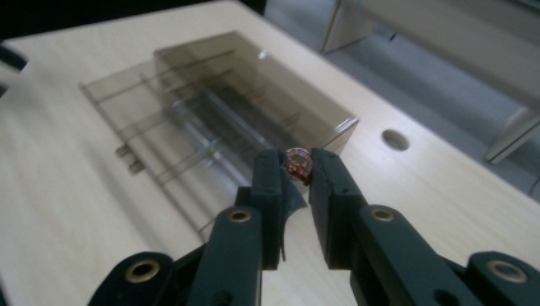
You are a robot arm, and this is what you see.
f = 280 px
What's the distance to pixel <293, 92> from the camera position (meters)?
0.386 m.

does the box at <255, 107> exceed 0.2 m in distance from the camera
Yes.

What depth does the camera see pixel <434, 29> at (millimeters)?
1372 mm.

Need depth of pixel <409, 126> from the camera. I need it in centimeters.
50.7 cm.

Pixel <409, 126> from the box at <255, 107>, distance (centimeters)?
28.8 cm.

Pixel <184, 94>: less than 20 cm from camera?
No.

